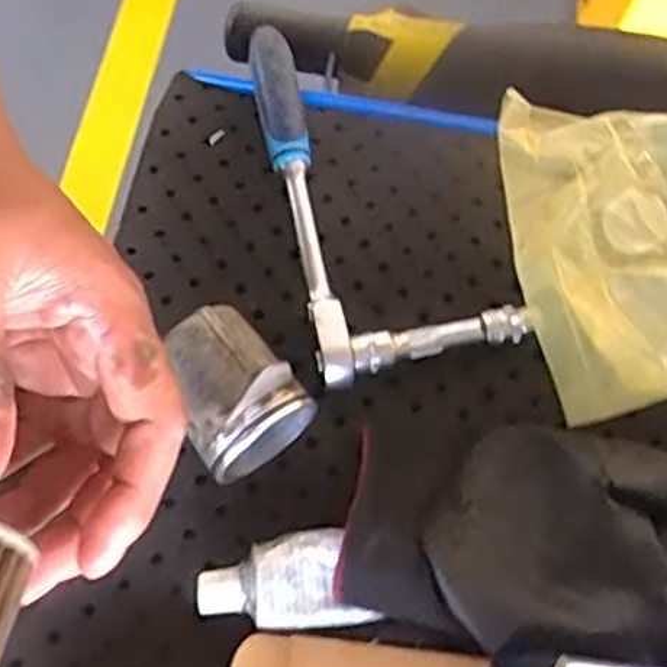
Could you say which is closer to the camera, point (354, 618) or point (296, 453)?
point (354, 618)

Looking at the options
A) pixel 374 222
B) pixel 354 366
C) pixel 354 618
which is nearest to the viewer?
pixel 354 618

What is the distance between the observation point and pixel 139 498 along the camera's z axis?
24.7cm

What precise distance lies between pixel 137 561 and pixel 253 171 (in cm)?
18.7

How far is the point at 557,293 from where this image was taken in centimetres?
35.7

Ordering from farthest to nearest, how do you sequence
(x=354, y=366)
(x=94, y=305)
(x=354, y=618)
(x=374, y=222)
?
(x=374, y=222) > (x=354, y=366) > (x=354, y=618) > (x=94, y=305)

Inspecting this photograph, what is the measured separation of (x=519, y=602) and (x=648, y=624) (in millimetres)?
49

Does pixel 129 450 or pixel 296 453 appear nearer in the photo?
pixel 129 450

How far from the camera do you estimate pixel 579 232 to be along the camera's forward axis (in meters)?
0.373

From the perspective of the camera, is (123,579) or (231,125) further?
(231,125)

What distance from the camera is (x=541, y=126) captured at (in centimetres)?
41.4

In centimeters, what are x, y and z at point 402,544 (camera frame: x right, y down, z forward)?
(2.6, 7.9, 32.2)

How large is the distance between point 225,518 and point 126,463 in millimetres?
111

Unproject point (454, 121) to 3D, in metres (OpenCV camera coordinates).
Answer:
(0.062, -0.109, 0.411)

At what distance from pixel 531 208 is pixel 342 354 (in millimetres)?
113

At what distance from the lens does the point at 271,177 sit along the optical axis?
1.329 feet

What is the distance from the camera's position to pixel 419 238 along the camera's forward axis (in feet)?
1.322

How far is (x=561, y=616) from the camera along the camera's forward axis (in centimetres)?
32.0

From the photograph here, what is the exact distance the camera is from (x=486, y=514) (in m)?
0.344

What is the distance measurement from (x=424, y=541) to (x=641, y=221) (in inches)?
7.36

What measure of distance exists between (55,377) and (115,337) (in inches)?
1.86

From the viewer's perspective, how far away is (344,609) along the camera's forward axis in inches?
12.70

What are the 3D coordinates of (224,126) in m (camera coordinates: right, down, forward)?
(-0.056, -0.106, 0.412)
